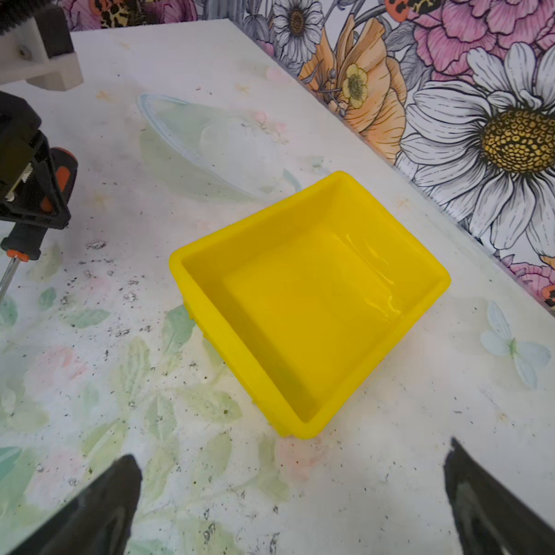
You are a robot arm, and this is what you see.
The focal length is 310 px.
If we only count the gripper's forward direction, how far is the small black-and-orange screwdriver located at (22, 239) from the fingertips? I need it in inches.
7.0
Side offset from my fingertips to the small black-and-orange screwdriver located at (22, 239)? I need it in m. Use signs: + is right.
-0.213
